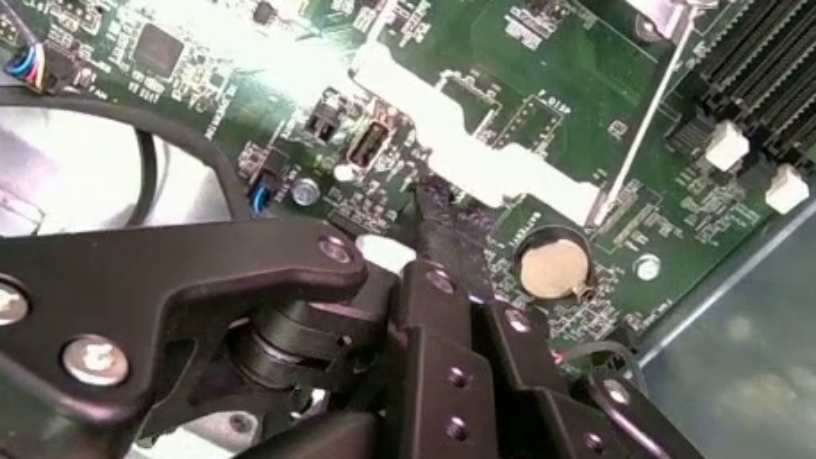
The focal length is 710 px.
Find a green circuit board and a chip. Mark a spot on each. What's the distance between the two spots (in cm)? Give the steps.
Green circuit board: at (231, 13), depth ≈ 17.7 cm
Chip: at (159, 49), depth ≈ 18.3 cm
Gap in the image plane ≈ 2.1 cm
Depth gap = 18.3 - 17.7 = 0.6 cm
Distance = √(gap in the image plane² + depth gap²) = √(2.1² + 0.6²) = 2.2 cm
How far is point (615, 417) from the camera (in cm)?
11.3
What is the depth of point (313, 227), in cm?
11.9
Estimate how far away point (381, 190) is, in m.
0.200
